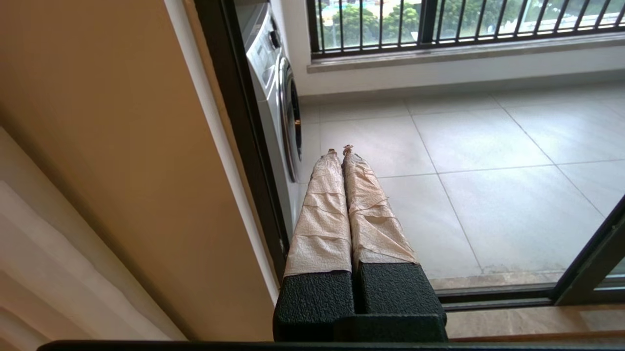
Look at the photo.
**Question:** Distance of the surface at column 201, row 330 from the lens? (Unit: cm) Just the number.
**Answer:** 61.5

